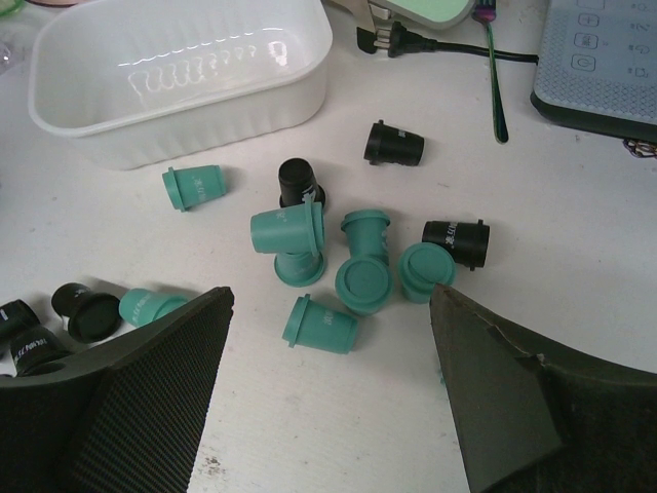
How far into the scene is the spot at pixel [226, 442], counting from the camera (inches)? 10.0 in
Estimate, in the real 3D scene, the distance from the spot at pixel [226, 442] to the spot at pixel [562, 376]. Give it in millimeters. 237 mm
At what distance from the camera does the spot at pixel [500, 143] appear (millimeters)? 340 mm
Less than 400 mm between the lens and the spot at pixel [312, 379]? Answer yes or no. yes
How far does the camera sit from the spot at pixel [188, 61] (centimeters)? 40.9 cm
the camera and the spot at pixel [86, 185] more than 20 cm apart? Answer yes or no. yes
